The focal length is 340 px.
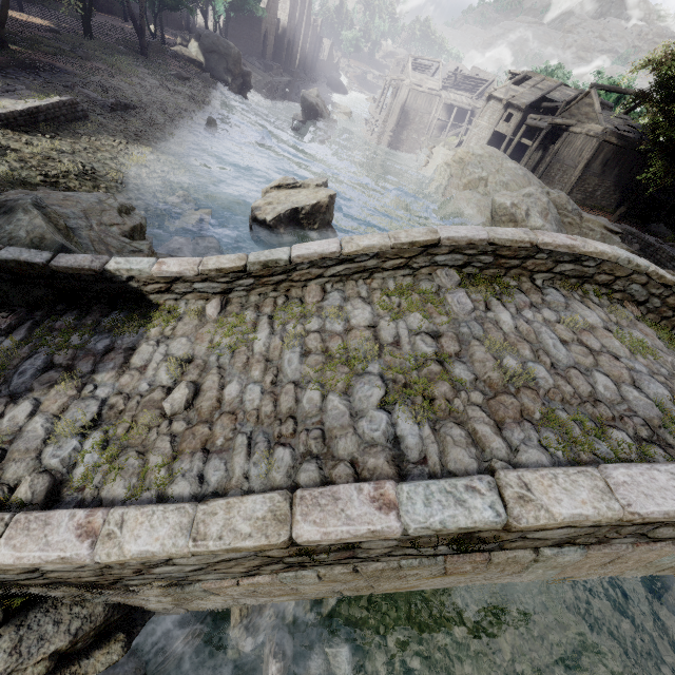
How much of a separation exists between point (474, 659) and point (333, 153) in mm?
33086

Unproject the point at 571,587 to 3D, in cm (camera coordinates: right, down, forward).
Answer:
(443, 475, 641)

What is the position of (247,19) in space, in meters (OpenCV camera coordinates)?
(-13.31, -46.93, 49.81)

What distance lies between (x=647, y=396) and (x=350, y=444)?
3.46 m

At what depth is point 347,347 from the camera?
4.31m

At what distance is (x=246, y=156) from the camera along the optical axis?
64.0 ft

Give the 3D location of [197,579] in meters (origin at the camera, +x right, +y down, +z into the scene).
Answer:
(-1.26, 2.18, 3.04)

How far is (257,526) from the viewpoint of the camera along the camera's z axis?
2330 millimetres

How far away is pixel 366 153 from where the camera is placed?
3391cm

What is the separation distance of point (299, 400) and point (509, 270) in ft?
12.8

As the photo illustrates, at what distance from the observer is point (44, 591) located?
2881mm

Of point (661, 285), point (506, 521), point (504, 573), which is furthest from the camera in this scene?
point (661, 285)

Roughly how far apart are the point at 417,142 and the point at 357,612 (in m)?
52.6

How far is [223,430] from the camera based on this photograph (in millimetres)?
3707

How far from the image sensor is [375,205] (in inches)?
863

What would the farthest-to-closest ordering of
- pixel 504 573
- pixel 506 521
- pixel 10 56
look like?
pixel 10 56
pixel 504 573
pixel 506 521

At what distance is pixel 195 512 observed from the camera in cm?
251

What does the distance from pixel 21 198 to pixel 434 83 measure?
6092cm

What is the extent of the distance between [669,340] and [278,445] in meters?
6.35

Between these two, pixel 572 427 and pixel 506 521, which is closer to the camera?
pixel 506 521

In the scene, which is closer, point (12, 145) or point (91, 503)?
point (91, 503)

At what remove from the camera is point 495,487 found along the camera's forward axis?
232 centimetres

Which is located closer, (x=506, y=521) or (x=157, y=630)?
(x=506, y=521)
